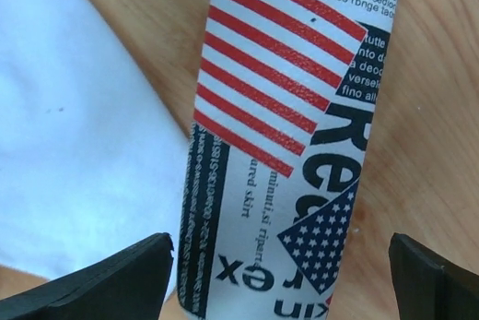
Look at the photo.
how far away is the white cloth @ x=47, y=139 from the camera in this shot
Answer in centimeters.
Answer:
15.3
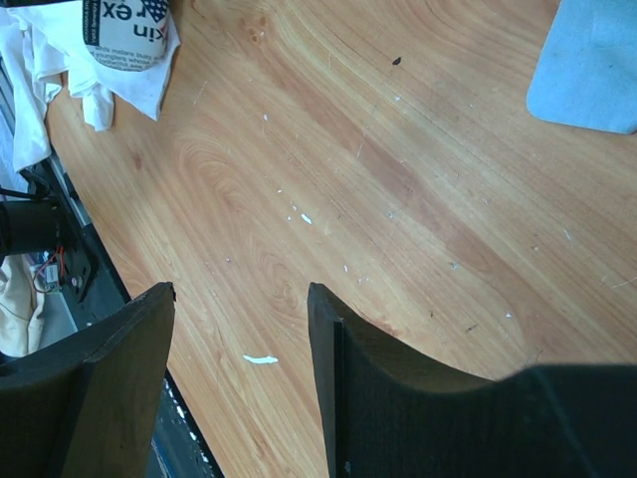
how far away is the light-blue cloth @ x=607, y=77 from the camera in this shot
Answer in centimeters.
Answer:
14.8
